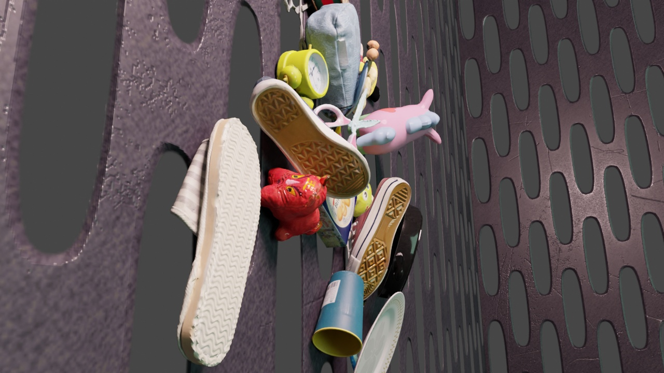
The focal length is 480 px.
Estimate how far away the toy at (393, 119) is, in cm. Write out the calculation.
Edge pixels: (358, 132), (439, 116)
Physical size across the line of sight ≈ 17.3 cm
Size in pixels = √((439 − 358)² + (132 − 116)²) = 83 px
Distance = focal length × physical size ÷ size in pixels = 480 × 17.3 ÷ 83 = 100.0 cm
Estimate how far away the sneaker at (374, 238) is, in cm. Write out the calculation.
Edge pixels: (403, 179), (363, 299)
Physical size across the line of sight ≈ 23.4 cm
Size in pixels = √((403 − 363)² + (299 − 179)²) = 126 px
Distance = focal length × physical size ÷ size in pixels = 480 × 23.4 ÷ 126 = 89.1 cm
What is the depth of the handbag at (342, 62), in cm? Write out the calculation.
Edge pixels: (331, 3), (343, 114)
Physical size across the line of sight ≈ 19.6 cm
Size in pixels = √((343 − 331)² + (114 − 3)²) = 112 px
Distance = focal length × physical size ÷ size in pixels = 480 × 19.6 ÷ 112 = 84.0 cm
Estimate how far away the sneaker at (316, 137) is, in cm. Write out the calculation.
Edge pixels: (252, 90), (360, 192)
Physical size across the line of sight ≈ 21.6 cm
Size in pixels = √((360 − 252)² + (192 − 90)²) = 149 px
Distance = focal length × physical size ÷ size in pixels = 480 × 21.6 ÷ 149 = 69.6 cm
